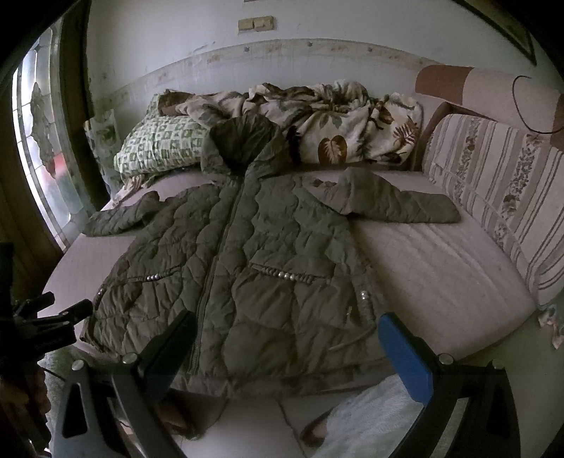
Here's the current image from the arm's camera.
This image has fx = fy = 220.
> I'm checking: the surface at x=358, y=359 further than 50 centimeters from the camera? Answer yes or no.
No
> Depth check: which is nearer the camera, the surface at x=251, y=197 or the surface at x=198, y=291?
surface at x=198, y=291
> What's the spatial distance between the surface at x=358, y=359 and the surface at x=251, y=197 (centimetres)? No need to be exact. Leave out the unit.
46
